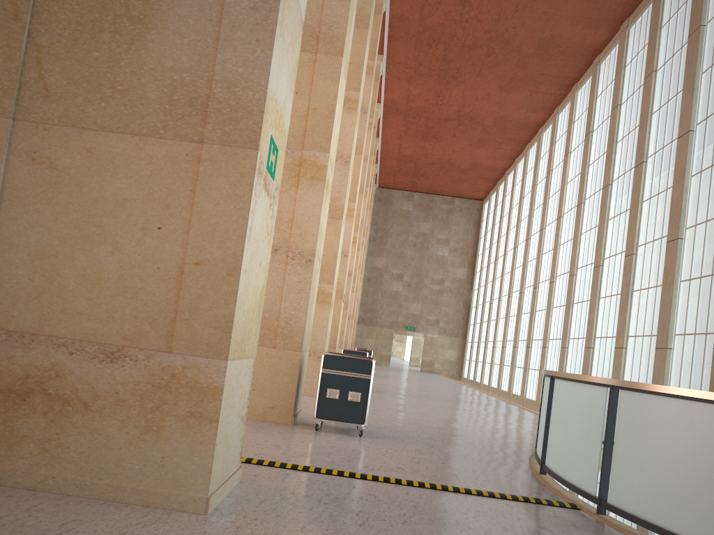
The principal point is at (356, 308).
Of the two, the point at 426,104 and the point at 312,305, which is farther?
the point at 426,104

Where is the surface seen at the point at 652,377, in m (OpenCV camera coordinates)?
(9.58, 2.27, 20.01)

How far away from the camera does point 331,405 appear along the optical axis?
39.2 ft

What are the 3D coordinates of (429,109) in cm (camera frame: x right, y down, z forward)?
(468, -1275, 3964)

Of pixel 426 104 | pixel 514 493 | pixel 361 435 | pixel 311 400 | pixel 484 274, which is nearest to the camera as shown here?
pixel 514 493

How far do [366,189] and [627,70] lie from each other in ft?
56.5

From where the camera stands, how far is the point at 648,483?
713 centimetres

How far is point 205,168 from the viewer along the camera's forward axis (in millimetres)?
6009

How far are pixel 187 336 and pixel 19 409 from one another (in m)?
1.75

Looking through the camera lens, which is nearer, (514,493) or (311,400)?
(514,493)

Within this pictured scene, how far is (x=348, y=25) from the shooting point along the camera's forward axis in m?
13.0

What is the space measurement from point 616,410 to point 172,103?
645 centimetres

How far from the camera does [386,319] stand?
59827 mm

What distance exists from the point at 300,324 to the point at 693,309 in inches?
494

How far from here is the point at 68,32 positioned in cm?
615

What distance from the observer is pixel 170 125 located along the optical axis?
19.9ft

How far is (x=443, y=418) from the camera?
58.2ft

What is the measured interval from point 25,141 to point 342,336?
1043 inches

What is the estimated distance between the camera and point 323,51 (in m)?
12.8

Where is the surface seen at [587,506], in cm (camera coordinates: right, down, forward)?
(311, 267, 832)

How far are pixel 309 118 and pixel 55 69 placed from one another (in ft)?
23.3

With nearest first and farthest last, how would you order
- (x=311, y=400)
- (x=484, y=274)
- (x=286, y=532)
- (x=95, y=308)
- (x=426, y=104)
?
(x=286, y=532), (x=95, y=308), (x=311, y=400), (x=426, y=104), (x=484, y=274)
